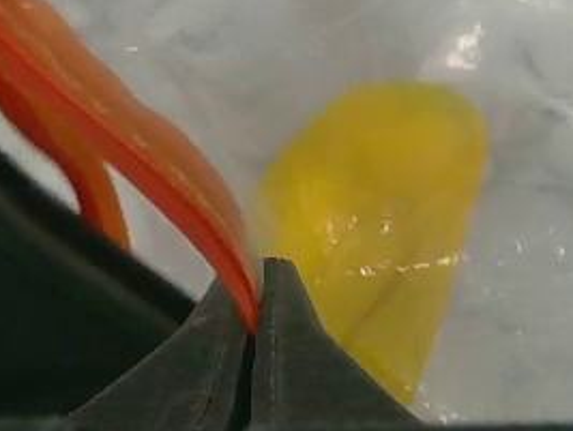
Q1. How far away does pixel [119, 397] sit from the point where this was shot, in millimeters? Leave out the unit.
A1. 87

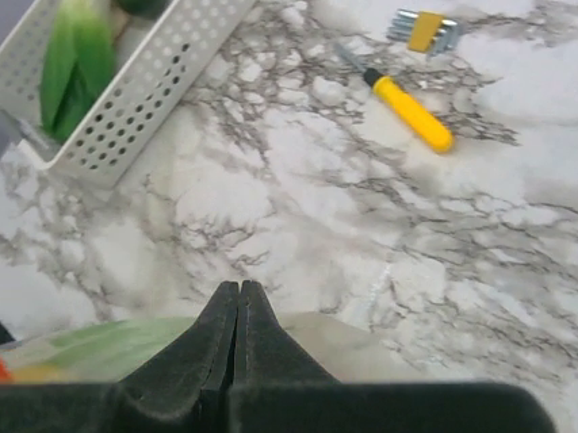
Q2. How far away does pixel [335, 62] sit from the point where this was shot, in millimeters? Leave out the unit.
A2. 482

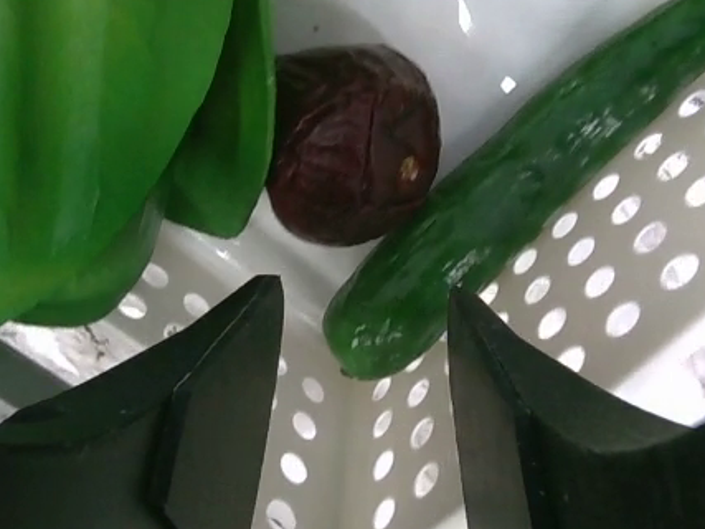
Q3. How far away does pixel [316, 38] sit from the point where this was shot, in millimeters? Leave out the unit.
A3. 177

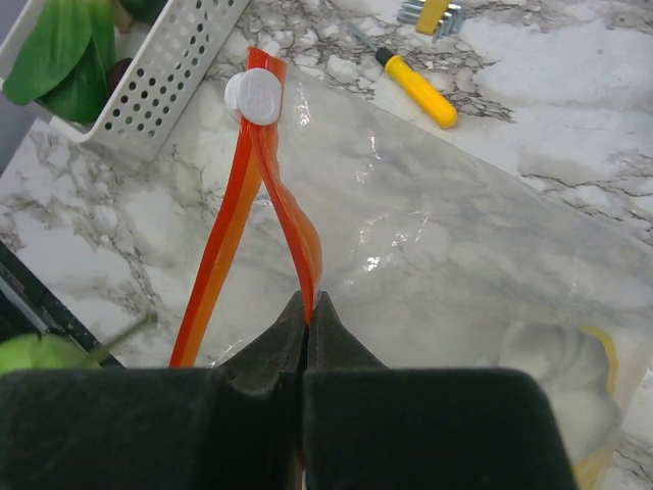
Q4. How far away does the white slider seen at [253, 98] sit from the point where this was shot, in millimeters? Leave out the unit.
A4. 112

